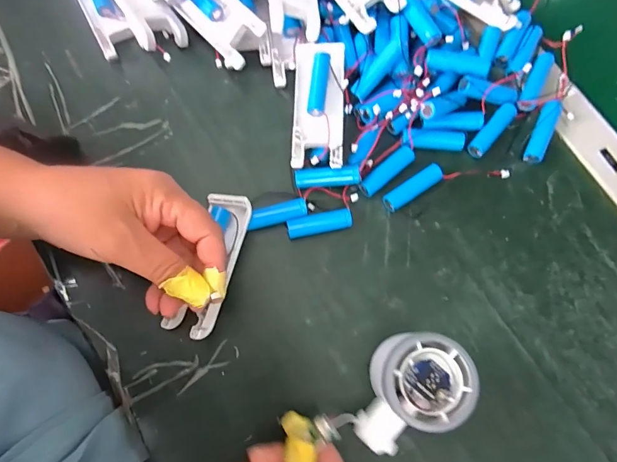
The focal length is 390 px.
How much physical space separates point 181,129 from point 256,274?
0.457 feet

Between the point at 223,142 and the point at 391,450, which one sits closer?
the point at 391,450

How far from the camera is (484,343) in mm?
291

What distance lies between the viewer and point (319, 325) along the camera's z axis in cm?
29.0

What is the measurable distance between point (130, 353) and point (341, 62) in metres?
0.277

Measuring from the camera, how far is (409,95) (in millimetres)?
309

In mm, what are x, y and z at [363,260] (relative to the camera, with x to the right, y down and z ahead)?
(43, 25, 305)

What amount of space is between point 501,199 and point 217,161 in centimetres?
23.6

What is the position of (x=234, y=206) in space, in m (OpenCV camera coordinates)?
(-0.055, -0.017, 0.289)

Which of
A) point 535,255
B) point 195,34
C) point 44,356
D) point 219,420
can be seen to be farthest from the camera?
point 195,34

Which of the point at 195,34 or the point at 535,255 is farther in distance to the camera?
the point at 195,34

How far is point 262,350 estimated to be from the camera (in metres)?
0.284

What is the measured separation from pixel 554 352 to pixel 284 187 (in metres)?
0.244

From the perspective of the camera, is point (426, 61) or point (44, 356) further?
point (426, 61)

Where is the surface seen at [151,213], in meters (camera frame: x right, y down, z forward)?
(-0.092, -0.010, 0.227)

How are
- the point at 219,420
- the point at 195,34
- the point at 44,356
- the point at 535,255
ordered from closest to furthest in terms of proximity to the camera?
the point at 44,356, the point at 219,420, the point at 535,255, the point at 195,34

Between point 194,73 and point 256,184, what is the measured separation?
0.120m

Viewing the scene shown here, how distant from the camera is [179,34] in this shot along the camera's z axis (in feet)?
1.102

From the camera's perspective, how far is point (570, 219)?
31.9 cm

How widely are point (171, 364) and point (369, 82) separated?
0.268 meters

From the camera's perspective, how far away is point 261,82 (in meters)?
0.337

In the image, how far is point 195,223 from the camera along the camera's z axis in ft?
0.772

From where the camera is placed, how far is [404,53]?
0.311 m
